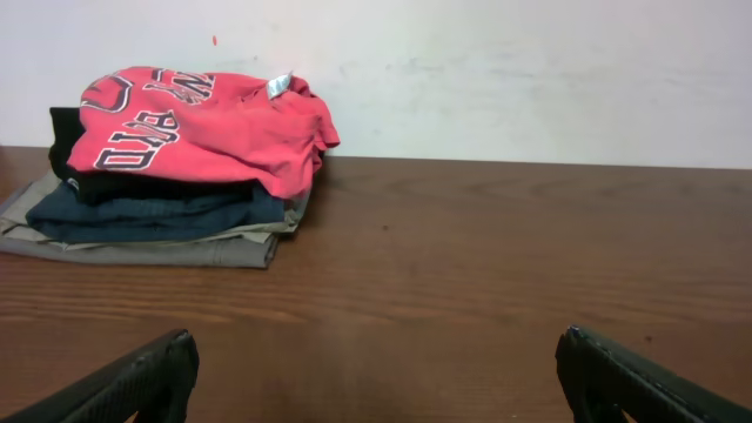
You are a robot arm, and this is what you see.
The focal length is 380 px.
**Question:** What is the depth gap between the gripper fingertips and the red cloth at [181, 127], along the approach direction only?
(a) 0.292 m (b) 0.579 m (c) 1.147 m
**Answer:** a

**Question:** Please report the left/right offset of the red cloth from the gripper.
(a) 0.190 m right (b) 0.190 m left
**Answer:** b

